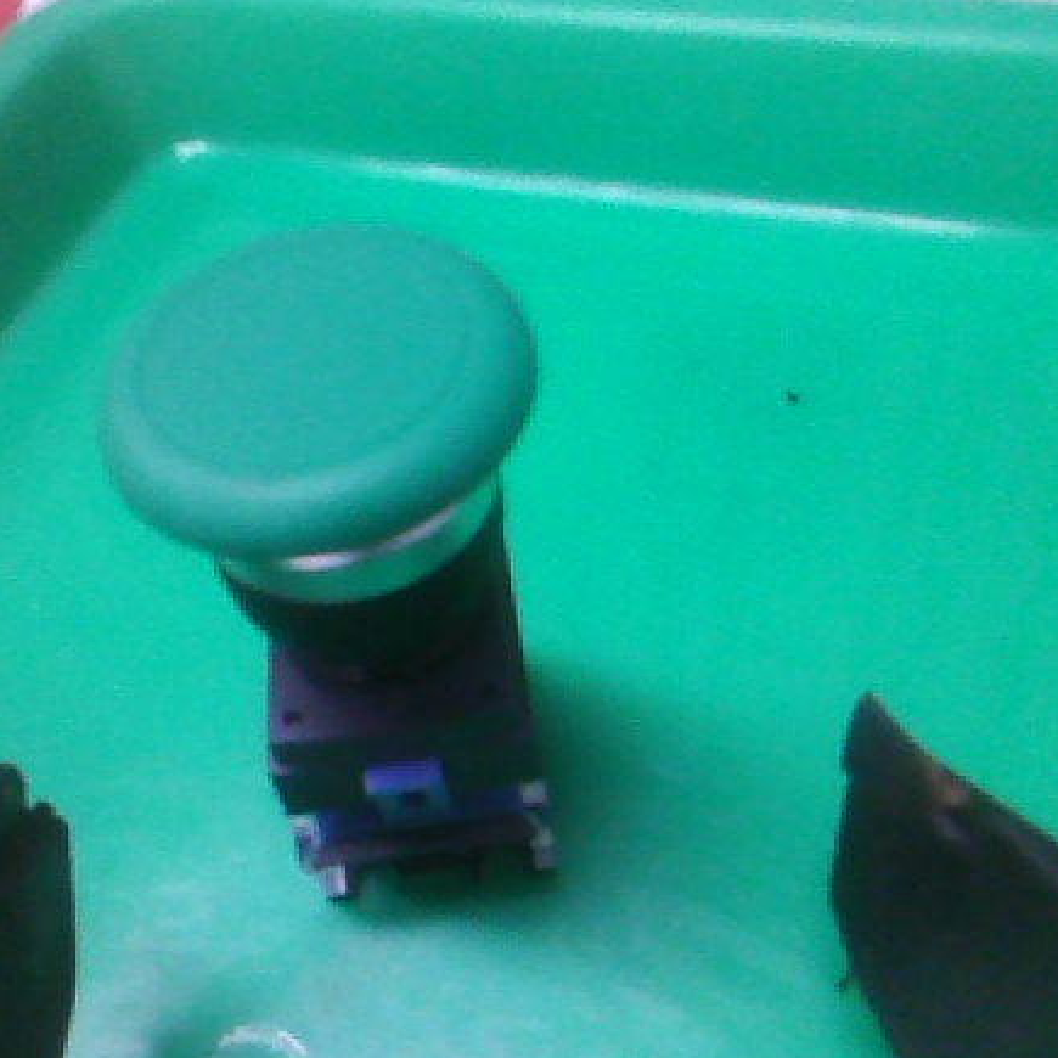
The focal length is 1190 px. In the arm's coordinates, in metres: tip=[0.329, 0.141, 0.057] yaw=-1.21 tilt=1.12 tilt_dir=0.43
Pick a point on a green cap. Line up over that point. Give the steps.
Green cap: at (331, 385)
Going straight down, the gripper lands at: (489, 987)
Gap right in the image ≈ -0.004 m
Gap up in the image ≈ 0.022 m
Image right, in the arm's axes = (cos(yaw), sin(yaw)) = (cos(-1.21), sin(-1.21)) = (0.353, -0.936)
Image up, in the arm's axes = (-sin(yaw), cos(yaw)) = (0.936, 0.353)
Move = gap right · image right + gap up · image up = -0.004 · (0.353, -0.936) + 0.022 · (0.936, 0.353) = (0.019, 0.012) m
Goal = tip + move = (0.329, 0.141) + (0.019, 0.012) = (0.348, 0.153) m
Length of the move = √(0.019² + 0.012²) = 0.022 m
Lined up before the move (within 0.02 m)? 0.022 ≥ 0.02, so no
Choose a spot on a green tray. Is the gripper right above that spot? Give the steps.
Green tray: at (854, 261)
Going straight down, the gripper lands at: (489, 987)
Gap right in the image ≈ 0.070 m
Gap up in the image ≈ 0.120 m
Image right, in the arm's axes = (cos(yaw), sin(yaw)) = (cos(-1.21), sin(-1.21)) = (0.353, -0.936)
Image up, in the arm's axes = (-sin(yaw), cos(yaw)) = (0.936, 0.353)
Move = gap right · image right + gap up · image up = 0.070 · (0.353, -0.936) + 0.120 · (0.936, 0.353) = (0.137, -0.023) m
Goal = tip + move = (0.329, 0.141) + (0.137, -0.023) = (0.466, 0.118) m
Length of the move = √(0.137² + (-0.023)²) = 0.139 m
Lined up (within 0.02 m)? 0.139 ≥ 0.02, so no
